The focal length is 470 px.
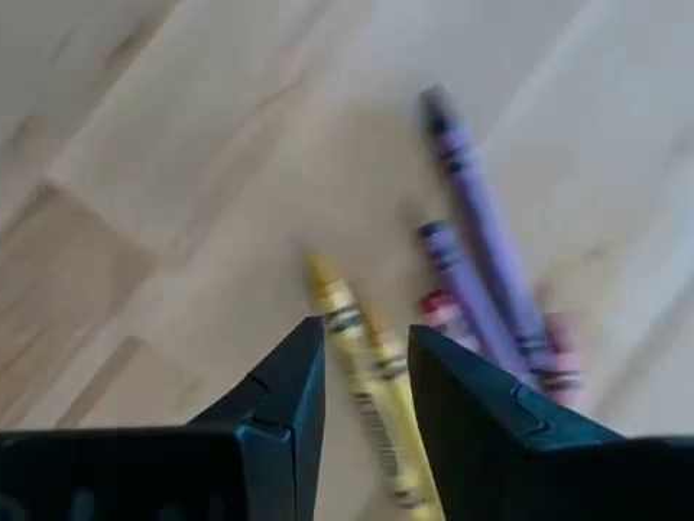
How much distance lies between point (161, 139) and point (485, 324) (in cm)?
11.0

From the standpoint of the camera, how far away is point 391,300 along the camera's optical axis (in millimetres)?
146

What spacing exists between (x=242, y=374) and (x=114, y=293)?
4.4 centimetres

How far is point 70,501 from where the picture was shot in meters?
0.037

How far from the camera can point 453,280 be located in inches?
5.58

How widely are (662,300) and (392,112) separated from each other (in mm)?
113

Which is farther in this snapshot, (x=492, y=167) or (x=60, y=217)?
(x=492, y=167)

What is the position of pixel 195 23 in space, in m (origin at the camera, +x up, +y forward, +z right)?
(0.066, 0.130, -0.042)

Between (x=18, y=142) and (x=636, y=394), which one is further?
(x=636, y=394)

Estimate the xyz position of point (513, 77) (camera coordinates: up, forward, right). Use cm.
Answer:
(5.7, 14.7, 5.2)

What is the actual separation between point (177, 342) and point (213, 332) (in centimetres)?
1.1

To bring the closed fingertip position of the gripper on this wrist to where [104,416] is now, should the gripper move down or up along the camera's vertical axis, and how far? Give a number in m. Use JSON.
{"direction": "down", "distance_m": 0.027}

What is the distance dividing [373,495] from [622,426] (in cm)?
9.0

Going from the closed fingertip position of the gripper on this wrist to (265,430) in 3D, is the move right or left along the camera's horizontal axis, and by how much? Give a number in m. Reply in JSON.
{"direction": "left", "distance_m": 0.018}

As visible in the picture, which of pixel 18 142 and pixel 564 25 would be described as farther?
pixel 564 25

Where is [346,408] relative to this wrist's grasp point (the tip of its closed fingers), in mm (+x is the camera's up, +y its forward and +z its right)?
(-28, 38, -8)

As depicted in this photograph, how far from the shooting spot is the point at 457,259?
0.143 meters

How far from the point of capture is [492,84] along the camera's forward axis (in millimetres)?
146

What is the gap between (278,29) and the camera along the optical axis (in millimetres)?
134

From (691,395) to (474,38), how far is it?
0.473ft

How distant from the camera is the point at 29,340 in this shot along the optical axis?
0.129 meters

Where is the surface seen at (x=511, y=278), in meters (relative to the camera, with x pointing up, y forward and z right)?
(-0.006, 0.148, 0.051)

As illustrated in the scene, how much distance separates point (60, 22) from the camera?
12.4cm

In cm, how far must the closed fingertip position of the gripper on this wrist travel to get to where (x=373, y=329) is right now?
3.5

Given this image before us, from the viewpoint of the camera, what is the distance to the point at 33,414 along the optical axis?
0.131 metres
